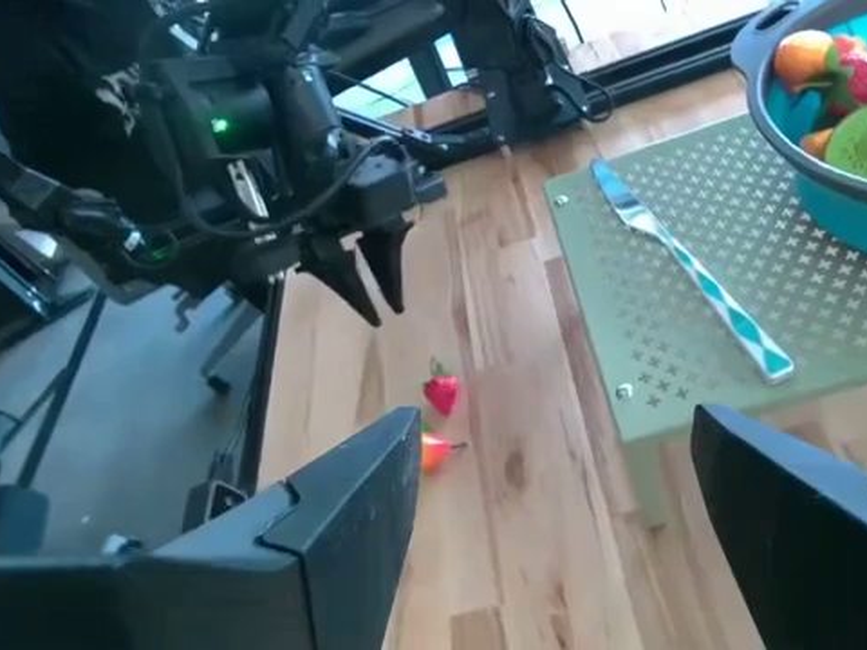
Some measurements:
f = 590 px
[request] Is the slim silver knife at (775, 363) inside 50 cm of the manipulator's finger tips? True or false?
[reply] true
[request] how far to the small red toy strawberry at (441, 387) from the fingertips
Answer in cm. Leave out the unit.
[reply] 42.5
